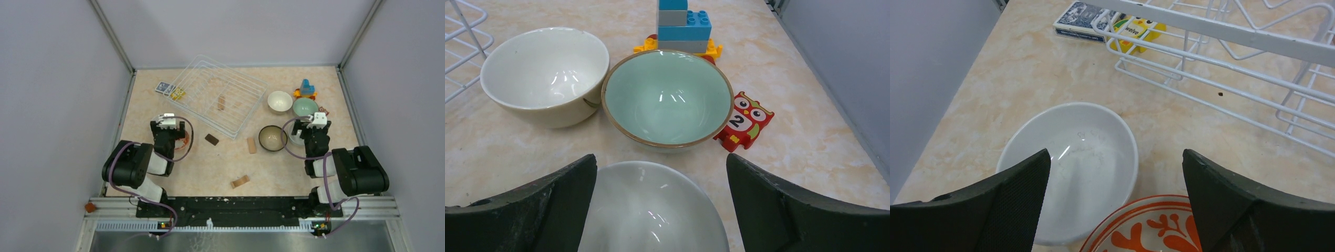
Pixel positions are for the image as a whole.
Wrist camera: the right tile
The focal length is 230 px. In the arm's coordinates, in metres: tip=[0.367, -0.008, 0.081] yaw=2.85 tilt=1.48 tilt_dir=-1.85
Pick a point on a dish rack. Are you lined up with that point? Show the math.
Dish rack: pixel (1230, 32)
Where the gripper would land if lowered vertically: (1124, 176)
Offset right in the image ≈ 0.071 m
Offset up in the image ≈ 0.040 m
Image right, in the arm's axes = (cos(yaw), sin(yaw)) = (cos(2.85), sin(2.85)) = (-0.958, 0.287)
Image up, in the arm's axes = (-sin(yaw), cos(yaw)) = (-0.287, -0.958)
Move = offset right * image right + offset up * image up = 0.071 * (-0.958, 0.287) + 0.040 * (-0.287, -0.958) = (-0.079, -0.018) m
New position = tip + move = (0.367, -0.008) + (-0.079, -0.018) = (0.288, -0.026) m
Distance to move = sqrt((-0.079)^2 + (-0.018)^2) = 0.081 m
Lined up (within 0.02 m)? 0.081 >= 0.02, so no
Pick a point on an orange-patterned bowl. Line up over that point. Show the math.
Orange-patterned bowl: pixel (1142, 225)
Where the gripper would land if lowered vertically: (1124, 176)
Offset right in the image ≈ 0.013 m
Offset up in the image ≈ -0.041 m
Image right, in the arm's axes = (cos(yaw), sin(yaw)) = (cos(2.85), sin(2.85)) = (-0.958, 0.287)
Image up, in the arm's axes = (-sin(yaw), cos(yaw)) = (-0.287, -0.958)
Move = offset right * image right + offset up * image up = 0.013 * (-0.958, 0.287) + (-0.041) * (-0.287, -0.958) = (-0.001, 0.043) m
New position = tip + move = (0.367, -0.008) + (-0.001, 0.043) = (0.366, 0.035) m
Distance to move = sqrt((-0.001)^2 + 0.043^2) = 0.043 m
Already lined up (within 0.02 m)? 0.043 >= 0.02, so no
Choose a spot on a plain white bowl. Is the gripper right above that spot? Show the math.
Plain white bowl: pixel (1084, 131)
Where the gripper would land if lowered vertically: (1124, 176)
Offset right in the image ≈ -0.037 m
Offset up in the image ≈ 0.046 m
Image right, in the arm's axes = (cos(yaw), sin(yaw)) = (cos(2.85), sin(2.85)) = (-0.958, 0.287)
Image up, in the arm's axes = (-sin(yaw), cos(yaw)) = (-0.287, -0.958)
Move = offset right * image right + offset up * image up = -0.037 * (-0.958, 0.287) + 0.046 * (-0.287, -0.958) = (0.022, -0.055) m
New position = tip + move = (0.367, -0.008) + (0.022, -0.055) = (0.389, -0.063) m
Distance to move = sqrt(0.022^2 + (-0.055)^2) = 0.059 m
Lined up (within 0.02 m)? 0.059 >= 0.02, so no
